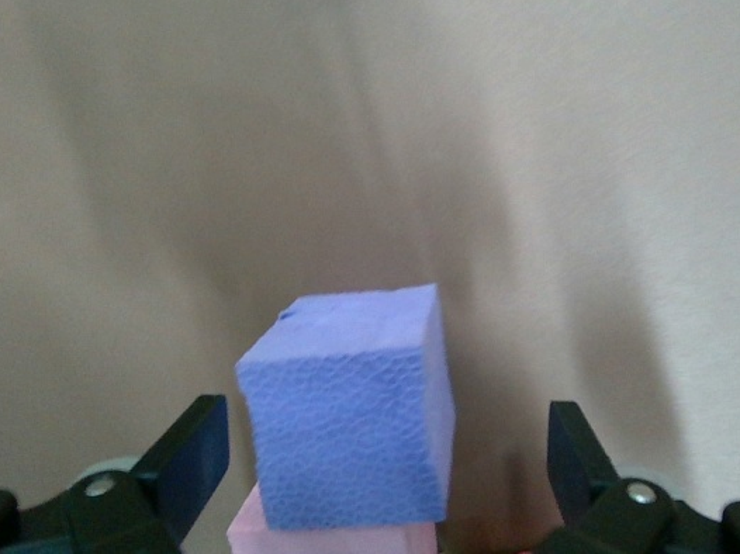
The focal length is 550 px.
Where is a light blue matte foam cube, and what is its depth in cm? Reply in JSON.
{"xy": [345, 384], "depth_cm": 16.2}
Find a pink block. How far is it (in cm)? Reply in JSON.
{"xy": [248, 533], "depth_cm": 17.6}
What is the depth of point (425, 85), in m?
0.205
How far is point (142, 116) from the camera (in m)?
0.215
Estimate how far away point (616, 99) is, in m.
0.201
